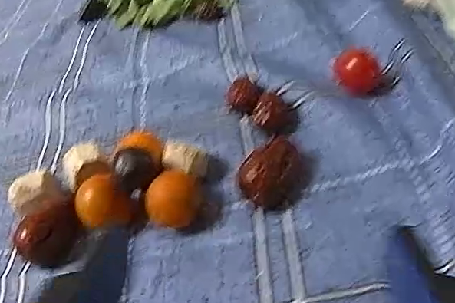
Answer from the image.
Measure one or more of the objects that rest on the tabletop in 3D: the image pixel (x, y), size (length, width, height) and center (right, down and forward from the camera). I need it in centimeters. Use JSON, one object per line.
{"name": "dark red dried date", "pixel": [268, 177], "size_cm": [3.7, 2.3, 1.9], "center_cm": [2.4, 1.3, 24.8]}

